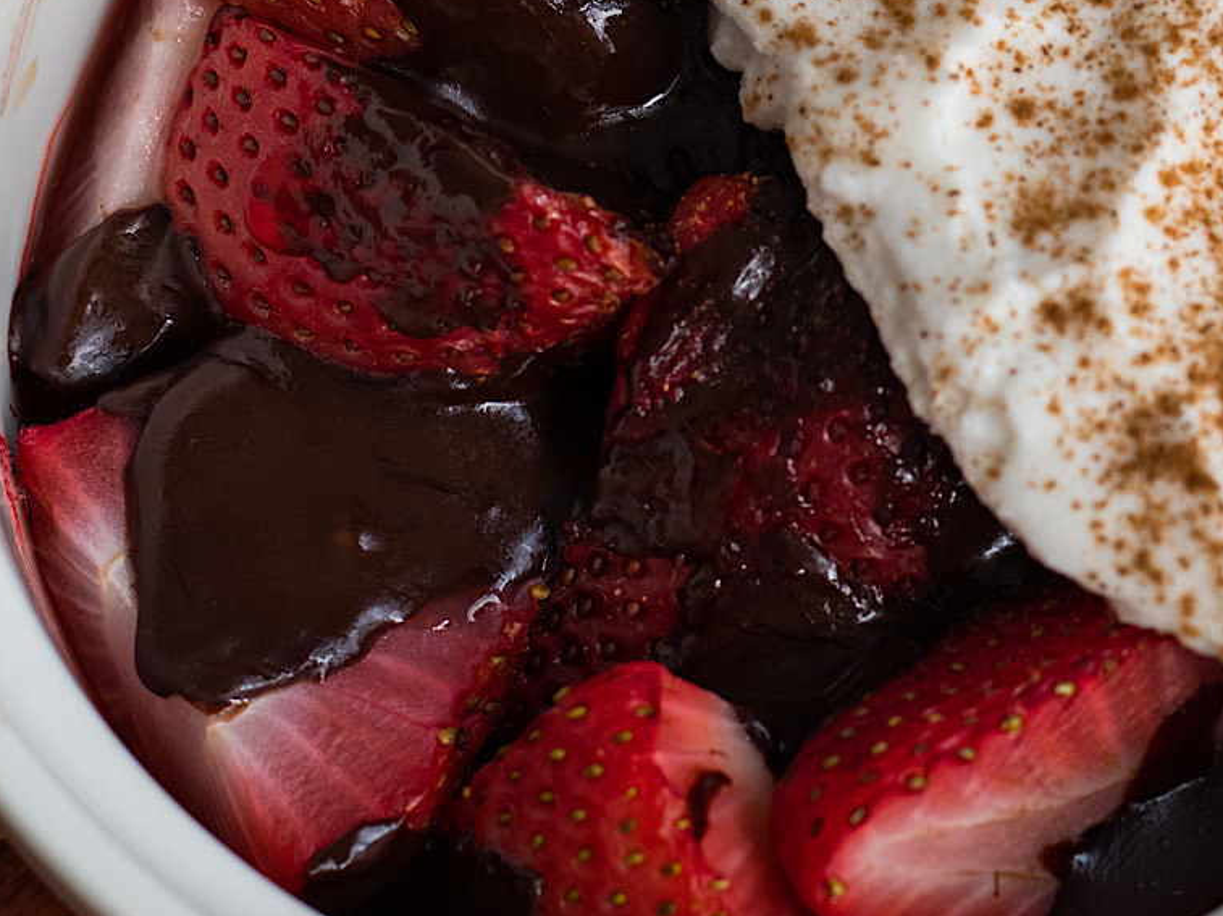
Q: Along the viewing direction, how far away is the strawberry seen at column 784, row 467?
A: 0.142 m.
